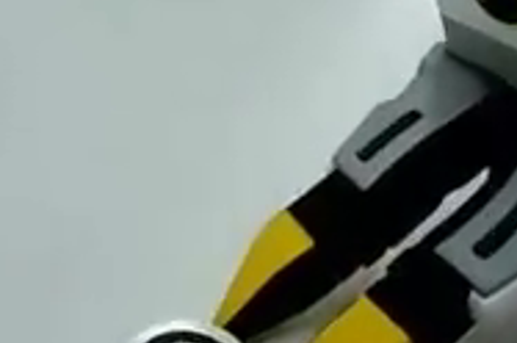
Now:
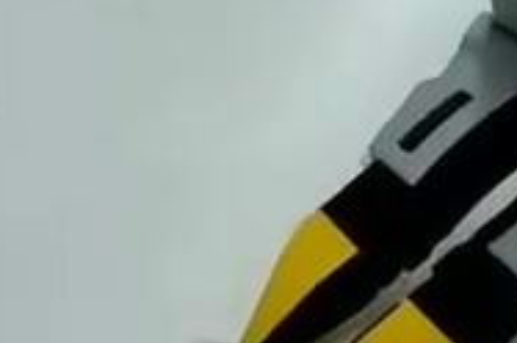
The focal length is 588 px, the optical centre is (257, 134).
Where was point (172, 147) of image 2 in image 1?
[169, 160]
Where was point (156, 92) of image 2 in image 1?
[156, 112]
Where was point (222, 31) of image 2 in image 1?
[218, 59]
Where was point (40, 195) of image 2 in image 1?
[51, 197]
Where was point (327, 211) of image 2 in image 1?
[292, 211]
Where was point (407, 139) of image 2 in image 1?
[364, 151]
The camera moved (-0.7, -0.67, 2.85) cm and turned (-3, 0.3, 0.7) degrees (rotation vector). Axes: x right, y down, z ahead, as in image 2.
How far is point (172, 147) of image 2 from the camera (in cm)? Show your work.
Same point in image 1: (169, 160)
Lens distortion: small
Corrected for the turn = (169, 160) rotated by (3, -0.3, -0.7) degrees = (166, 130)
Shift in y = 130 - 147 = -17 px
Pixels from centre = 130 - 134 = -4 px
Depth = (focal length * move down - pixels from centre * move ahead) / shift = (588 * (-0.67) - (-4) * 2.85) / (-17) = (-393.96 - (-11.4)) / (-17) = -382.56 / (-17) = 22.5 cm
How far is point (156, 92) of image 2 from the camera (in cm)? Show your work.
Same point in image 1: (156, 112)
Lens distortion: small
Corrected for the turn = (156, 112) rotated by (3, -0.3, -0.7) degrees = (152, 82)
Shift in y = 82 - 92 = -10 px
Pixels from centre = 82 - 134 = -52 px
Depth = (focal length * move down - pixels from centre * move ahead) / shift = (588 * (-0.67) - (-52) * 2.85) / (-10) = (-393.96 - (-148.2)) / (-10) = -245.76 / (-10) = 24.6 cm
